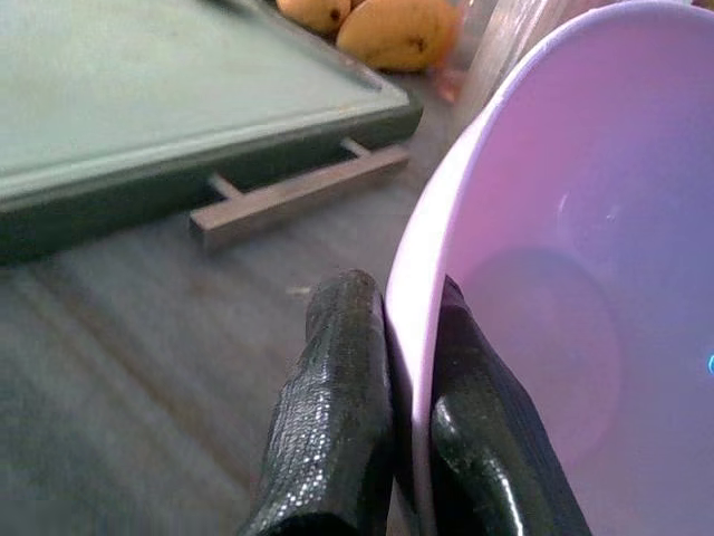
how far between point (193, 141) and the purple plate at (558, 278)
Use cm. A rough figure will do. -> 15 centimetres
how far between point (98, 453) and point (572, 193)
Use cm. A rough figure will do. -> 15 centimetres
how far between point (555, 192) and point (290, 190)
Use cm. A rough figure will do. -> 11 centimetres
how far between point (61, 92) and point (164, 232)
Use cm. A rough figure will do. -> 8 centimetres
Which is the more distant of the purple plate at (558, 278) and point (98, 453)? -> the purple plate at (558, 278)
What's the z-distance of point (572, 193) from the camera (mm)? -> 138 millimetres
